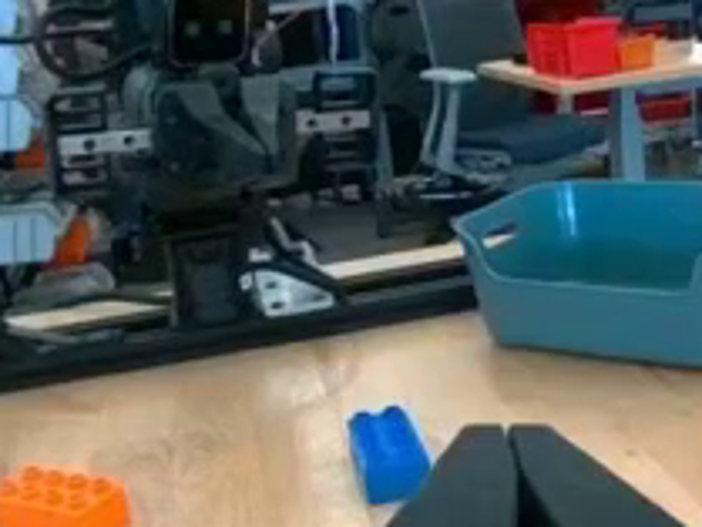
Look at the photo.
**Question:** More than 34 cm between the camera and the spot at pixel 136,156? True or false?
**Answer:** true

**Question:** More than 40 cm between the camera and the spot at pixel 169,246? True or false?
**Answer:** true

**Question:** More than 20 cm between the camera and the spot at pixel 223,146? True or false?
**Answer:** true

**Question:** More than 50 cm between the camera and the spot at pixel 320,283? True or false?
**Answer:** true

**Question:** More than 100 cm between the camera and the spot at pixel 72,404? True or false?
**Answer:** false

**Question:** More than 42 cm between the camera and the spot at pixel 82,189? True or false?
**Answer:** true

